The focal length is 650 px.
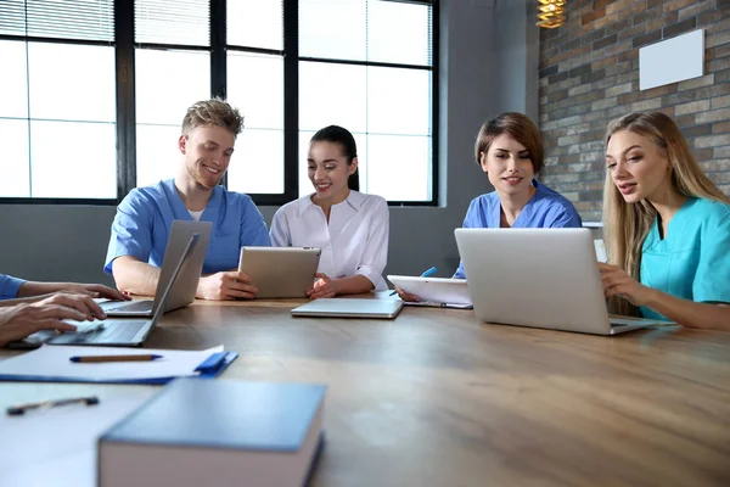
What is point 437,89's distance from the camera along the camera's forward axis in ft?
16.1

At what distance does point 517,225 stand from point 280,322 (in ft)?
3.78

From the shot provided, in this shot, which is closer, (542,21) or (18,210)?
(542,21)

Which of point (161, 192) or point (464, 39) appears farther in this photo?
point (464, 39)

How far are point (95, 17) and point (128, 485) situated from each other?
4209 mm

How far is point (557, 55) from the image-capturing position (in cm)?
446

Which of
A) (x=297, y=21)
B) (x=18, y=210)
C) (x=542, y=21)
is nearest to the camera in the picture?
(x=542, y=21)

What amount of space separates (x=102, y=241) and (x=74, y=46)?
1.22 meters

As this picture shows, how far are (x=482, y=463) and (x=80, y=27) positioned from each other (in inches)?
166

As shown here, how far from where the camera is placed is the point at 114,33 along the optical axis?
4105 mm

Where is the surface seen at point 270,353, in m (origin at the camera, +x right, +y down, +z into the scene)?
(-0.16, 0.19, 1.12)

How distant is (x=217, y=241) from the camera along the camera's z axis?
245 centimetres

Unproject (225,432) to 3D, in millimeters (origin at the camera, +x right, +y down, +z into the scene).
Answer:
(-103, 140, 485)

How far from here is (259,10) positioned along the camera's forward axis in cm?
446

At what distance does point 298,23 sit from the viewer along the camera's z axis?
4.57 meters

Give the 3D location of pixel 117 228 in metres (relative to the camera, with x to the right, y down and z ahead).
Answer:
(-0.86, -0.05, 2.26)

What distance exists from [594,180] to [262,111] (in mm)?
2256

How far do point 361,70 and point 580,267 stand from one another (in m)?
3.76

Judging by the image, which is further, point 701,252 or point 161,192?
point 161,192

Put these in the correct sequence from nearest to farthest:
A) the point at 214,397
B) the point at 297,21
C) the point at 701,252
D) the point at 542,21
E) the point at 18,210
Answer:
the point at 214,397, the point at 701,252, the point at 542,21, the point at 18,210, the point at 297,21

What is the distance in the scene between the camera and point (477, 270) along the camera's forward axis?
1.46 meters

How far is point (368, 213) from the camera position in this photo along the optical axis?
2.80 metres

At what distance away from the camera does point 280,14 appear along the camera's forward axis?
453 centimetres
